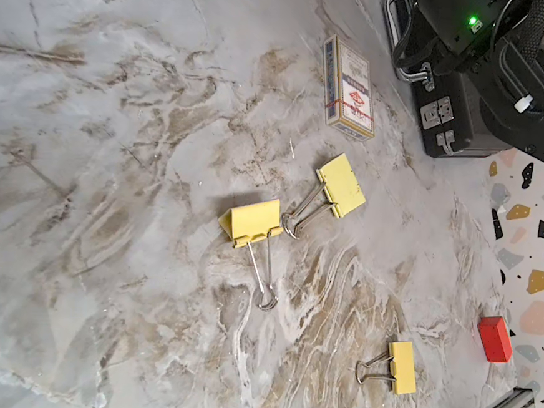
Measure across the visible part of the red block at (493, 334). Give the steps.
Real span ≈ 6.6 cm
Edges: (490, 317), (500, 362)
Span in pixels = √((500 − 490)² + (362 − 317)²) = 46 px
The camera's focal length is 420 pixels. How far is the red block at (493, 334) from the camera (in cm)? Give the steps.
Distance = focal length × real span / span in pixels = 420 × 6.6 / 46 = 60.3 cm
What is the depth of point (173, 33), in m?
0.309
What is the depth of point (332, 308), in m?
0.397
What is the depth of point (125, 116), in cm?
27.4
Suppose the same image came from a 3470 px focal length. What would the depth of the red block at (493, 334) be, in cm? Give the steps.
Distance = focal length × real span / span in pixels = 3470 × 6.6 / 46 = 497.9 cm
